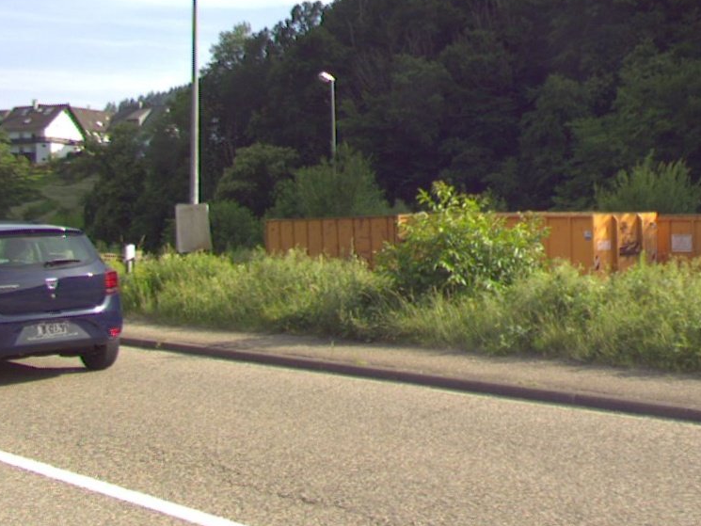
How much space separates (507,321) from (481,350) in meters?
0.45

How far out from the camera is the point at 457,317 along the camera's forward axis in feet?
34.2

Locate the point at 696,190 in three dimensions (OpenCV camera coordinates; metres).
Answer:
(11.33, -2.28, 29.38)

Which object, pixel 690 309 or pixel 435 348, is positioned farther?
pixel 435 348

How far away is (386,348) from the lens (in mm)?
10309

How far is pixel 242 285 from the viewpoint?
1337 cm

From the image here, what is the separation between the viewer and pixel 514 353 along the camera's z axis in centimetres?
932

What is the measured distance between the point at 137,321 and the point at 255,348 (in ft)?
7.77

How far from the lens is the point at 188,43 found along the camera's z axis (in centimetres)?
1811

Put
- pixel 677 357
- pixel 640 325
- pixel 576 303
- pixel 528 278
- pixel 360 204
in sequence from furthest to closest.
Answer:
pixel 360 204 → pixel 528 278 → pixel 576 303 → pixel 640 325 → pixel 677 357

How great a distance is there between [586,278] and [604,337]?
1.11m

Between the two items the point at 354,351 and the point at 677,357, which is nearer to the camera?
the point at 677,357

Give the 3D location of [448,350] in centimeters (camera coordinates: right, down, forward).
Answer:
(105, 90, 988)

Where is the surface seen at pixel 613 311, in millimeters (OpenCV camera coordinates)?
(2632, 485, 9134)

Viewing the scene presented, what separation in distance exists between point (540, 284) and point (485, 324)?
2.01 metres

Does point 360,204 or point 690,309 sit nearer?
point 690,309

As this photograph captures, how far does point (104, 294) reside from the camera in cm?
851

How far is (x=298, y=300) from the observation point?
40.8 ft

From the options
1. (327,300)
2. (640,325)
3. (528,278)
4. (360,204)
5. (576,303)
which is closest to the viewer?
(640,325)

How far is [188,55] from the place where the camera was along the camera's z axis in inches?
716

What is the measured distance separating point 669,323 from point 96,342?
508 cm

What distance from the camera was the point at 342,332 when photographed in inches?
444

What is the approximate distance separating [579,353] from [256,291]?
19.9 ft
